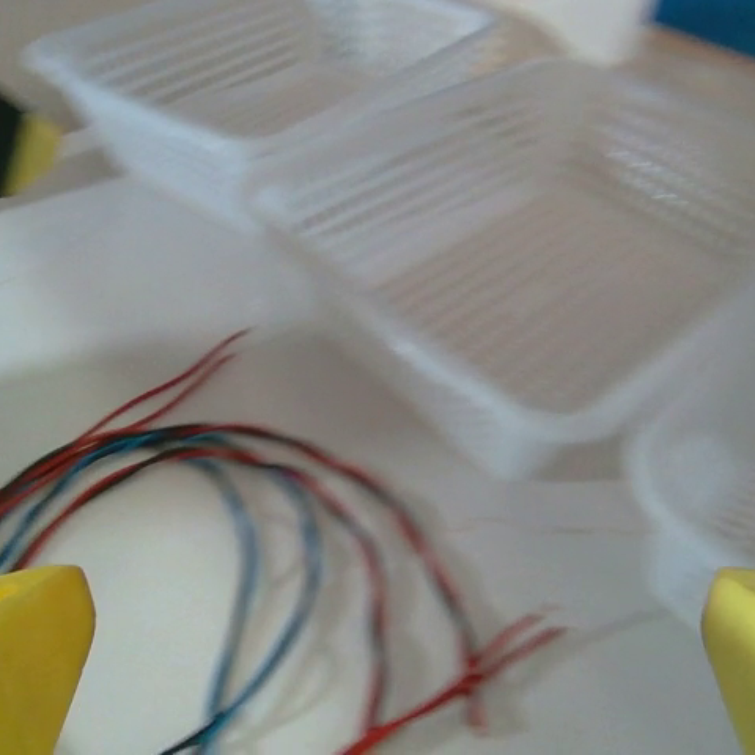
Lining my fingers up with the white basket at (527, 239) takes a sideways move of 0.11 m right.
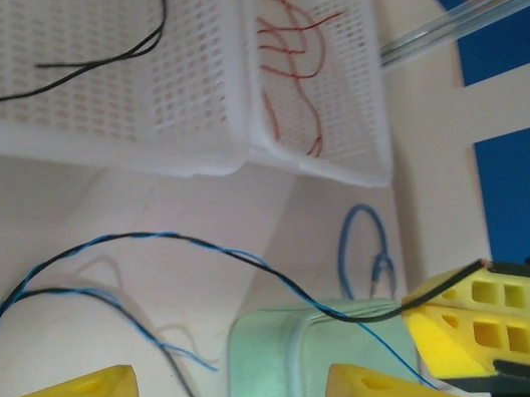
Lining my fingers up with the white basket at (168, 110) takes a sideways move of 0.06 m left.
